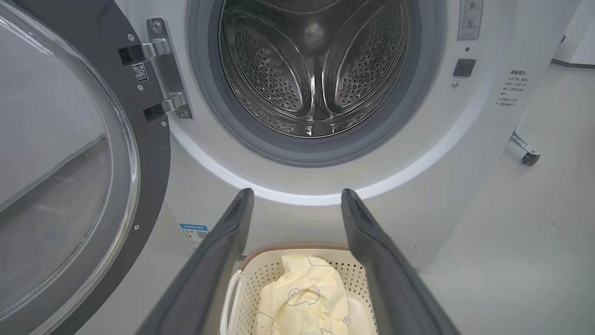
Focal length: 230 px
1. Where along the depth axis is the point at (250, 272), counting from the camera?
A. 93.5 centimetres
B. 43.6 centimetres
B
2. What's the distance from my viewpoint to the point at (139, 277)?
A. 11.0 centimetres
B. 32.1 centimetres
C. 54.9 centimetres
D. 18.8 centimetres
C
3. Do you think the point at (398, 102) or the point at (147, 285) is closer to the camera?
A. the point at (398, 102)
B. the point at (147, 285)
A
